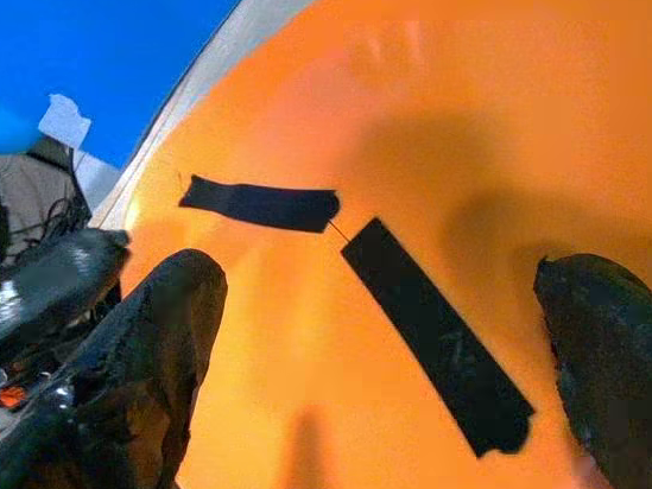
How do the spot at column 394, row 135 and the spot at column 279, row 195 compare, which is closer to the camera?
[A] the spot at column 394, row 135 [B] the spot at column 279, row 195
A
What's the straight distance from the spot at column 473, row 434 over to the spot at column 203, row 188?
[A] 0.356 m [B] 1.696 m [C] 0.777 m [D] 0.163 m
D
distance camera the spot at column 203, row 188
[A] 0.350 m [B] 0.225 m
B
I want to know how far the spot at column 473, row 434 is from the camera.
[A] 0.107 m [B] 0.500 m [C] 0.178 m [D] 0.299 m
A
